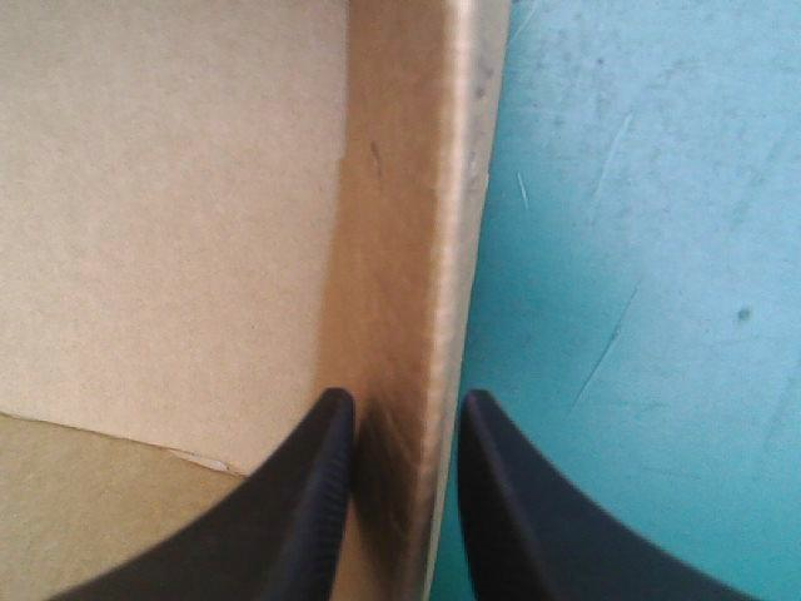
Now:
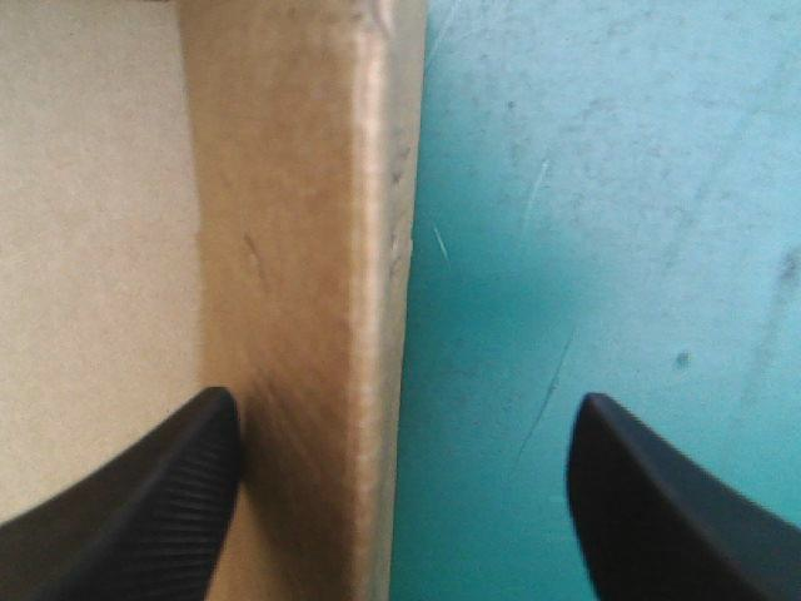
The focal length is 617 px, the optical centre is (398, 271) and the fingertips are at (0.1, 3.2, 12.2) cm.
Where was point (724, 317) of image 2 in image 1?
[788, 276]
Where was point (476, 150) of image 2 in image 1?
[564, 102]
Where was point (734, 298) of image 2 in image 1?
[798, 259]
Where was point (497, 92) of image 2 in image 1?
[588, 48]
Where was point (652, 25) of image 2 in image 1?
out of view
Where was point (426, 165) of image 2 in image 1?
[516, 114]
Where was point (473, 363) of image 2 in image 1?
[540, 305]
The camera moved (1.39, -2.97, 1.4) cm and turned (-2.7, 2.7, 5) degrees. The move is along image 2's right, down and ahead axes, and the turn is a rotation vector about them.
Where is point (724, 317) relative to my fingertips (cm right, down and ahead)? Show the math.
Match in image 1: (788, 276)
Lens distortion: small
With the camera's turn undone = (788, 276) rotated by (2.7, -2.7, -5) degrees = (747, 215)
Parallax in y = 215 - 317 = -102 px
Pixels from centre = 215 - 271 = -56 px
Depth = (focal length × move down - pixels from centre × move ahead) / parallax = (617 × (-2.97) - (-56) × 1.4) / (-102) = (-1832.49 - (-78.4)) / (-102) = -1754.09 / (-102) = 17.2 cm
Right of the camera = (x - centre x) × depth / focal length = (724 - 398) × 17.2 / 617 = 9.1 cm
Down from the camera = (y - centre y) × depth / focal length = (317 - 271) × 17.2 / 617 = 1.3 cm
From the fingertips = (right, down, depth) - fingertips = (9.1, 1.3, 17.2) - (0.1, 3.2, 12.2) = (9.0, -1.9, 5.0) cm
If I closed now, would that point be between the fingertips? no
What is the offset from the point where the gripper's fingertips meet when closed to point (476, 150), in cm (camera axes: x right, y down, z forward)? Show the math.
Match in image 1: (564, 102)
Lens distortion: small
With the camera's turn undone = (564, 102) rotated by (2.7, -2.7, -5) degrees = (519, 60)
Parallax in y = 60 - 150 = -90 px
Pixels from centre = 60 - 271 = -211 px
Depth = (focal length × move down - pixels from centre × move ahead) / parallax = (617 × (-2.97) - (-211) × 1.4) / (-90) = (-1832.49 - (-295.4)) / (-90) = -1537.09 / (-90) = 17.1 cm
Right of the camera = (x - centre x) × depth / focal length = (476 - 398) × 17.1 / 617 = 2.2 cm
Down from the camera = (y - centre y) × depth / focal length = (150 - 271) × 17.1 / 617 = -3.4 cm
From the fingertips = (right, down, depth) - fingertips = (2.2, -3.4, 17.1) - (0.1, 3.2, 12.2) = (2.1, -6.6, 4.9) cm
If I closed now, would that point be between the fingertips? no
